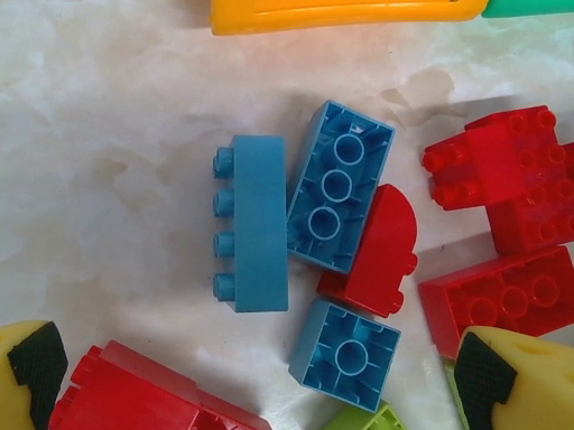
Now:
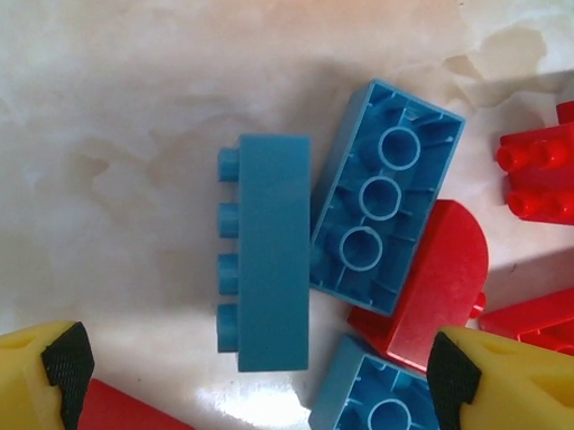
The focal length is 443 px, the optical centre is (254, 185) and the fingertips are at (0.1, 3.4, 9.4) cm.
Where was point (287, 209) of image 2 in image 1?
[269, 190]
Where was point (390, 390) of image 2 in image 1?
[351, 334]
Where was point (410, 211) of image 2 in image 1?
[360, 198]
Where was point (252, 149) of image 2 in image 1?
[243, 145]
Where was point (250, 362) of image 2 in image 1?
[244, 304]
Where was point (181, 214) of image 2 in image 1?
[184, 205]
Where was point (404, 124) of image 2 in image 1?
[351, 133]
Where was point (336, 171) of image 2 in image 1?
[304, 166]
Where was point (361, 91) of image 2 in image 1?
[319, 110]
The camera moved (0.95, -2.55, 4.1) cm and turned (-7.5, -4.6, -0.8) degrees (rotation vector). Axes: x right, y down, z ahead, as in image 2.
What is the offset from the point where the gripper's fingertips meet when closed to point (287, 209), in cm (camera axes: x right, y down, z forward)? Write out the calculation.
Match in image 1: (269, 190)
Lens distortion: small
With the camera's turn undone = (269, 190) rotated by (7.5, 4.6, 0.8) degrees = (305, 132)
Shift in y = 132 - 209 = -77 px
Pixels from centre = 132 - 185 = -53 px
Depth = (focal length * move down - pixels from centre * move ahead) / shift = (443 * (-2.55) - (-53) * 4.1) / (-77) = (-1129.65 - (-217.3)) / (-77) = -912.35 / (-77) = 11.8 cm
Right of the camera = (x - centre x) * depth / focal length = (287 - 254) * 11.8 / 443 = 0.9 cm
Down from the camera = (y - centre y) * depth / focal length = (209 - 185) * 11.8 / 443 = 0.6 cm
Offset = (right, down, depth) - fingertips = (0.9, 0.6, 11.8) - (0.1, 3.4, 9.4) = (0.8, -2.8, 2.4) cm
Is that point where the fingertips would close? no
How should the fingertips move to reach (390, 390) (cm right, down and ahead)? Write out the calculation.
Match in image 1: (351, 334)
Lens distortion: small
With the camera's turn undone = (351, 334) rotated by (7.5, 4.6, 0.8) degrees = (383, 276)
Shift in y = 276 - 390 = -114 px
Pixels from centre = 276 - 185 = 91 px
Depth = (focal length * move down - pixels from centre * move ahead) / shift = (443 * (-2.55) - 91 * 4.1) / (-114) = (-1129.65 - 373.1) / (-114) = -1502.75 / (-114) = 13.2 cm
Right of the camera = (x - centre x) * depth / focal length = (390 - 254) * 13.2 / 443 = 4.1 cm
Down from the camera = (y - centre y) * depth / focal length = (390 - 185) * 13.2 / 443 = 6.1 cm
Offset = (right, down, depth) - fingertips = (4.1, 6.1, 13.2) - (0.1, 3.4, 9.4) = (4.0, 2.7, 3.8) cm
Is that point where the fingertips would close? no
